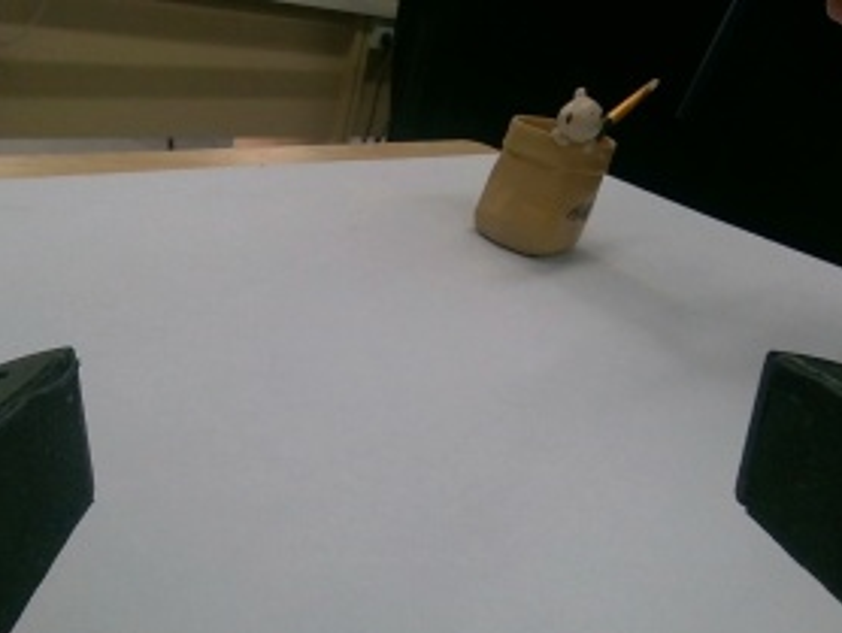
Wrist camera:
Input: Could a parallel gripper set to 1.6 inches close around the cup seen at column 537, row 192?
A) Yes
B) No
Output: B
